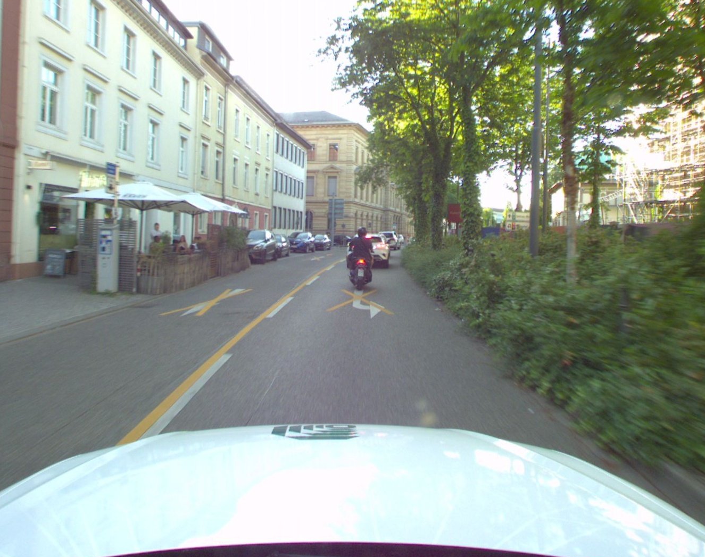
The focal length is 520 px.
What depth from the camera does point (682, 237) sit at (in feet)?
22.7

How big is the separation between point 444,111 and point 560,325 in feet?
45.8

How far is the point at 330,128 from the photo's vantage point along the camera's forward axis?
69881 millimetres

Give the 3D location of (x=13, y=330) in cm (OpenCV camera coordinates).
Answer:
(-541, 81, 780)

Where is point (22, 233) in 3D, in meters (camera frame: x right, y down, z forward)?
(-9.25, -1.22, 13.50)

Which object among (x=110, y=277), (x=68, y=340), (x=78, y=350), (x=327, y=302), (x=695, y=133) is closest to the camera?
(x=78, y=350)

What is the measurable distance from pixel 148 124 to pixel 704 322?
70.4 feet

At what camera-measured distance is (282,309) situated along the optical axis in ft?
33.9

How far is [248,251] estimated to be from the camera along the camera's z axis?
22.1m

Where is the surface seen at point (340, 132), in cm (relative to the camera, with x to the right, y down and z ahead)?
(-213, -1993, 6978)

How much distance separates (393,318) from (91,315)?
5.69m

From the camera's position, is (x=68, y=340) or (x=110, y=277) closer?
(x=68, y=340)

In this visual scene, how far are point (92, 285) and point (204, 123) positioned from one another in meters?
19.0

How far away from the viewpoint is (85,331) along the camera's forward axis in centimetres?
801

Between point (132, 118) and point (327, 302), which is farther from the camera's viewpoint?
point (132, 118)

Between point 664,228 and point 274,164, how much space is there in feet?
133

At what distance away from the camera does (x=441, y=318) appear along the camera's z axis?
30.9 ft

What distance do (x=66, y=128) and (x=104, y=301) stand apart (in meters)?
7.53

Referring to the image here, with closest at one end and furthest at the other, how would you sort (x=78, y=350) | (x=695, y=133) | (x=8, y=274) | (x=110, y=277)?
(x=78, y=350) → (x=110, y=277) → (x=8, y=274) → (x=695, y=133)

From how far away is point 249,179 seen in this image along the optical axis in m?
38.3

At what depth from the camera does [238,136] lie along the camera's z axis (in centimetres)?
3503

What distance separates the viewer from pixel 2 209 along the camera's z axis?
41.2 ft

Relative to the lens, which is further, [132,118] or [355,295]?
[132,118]
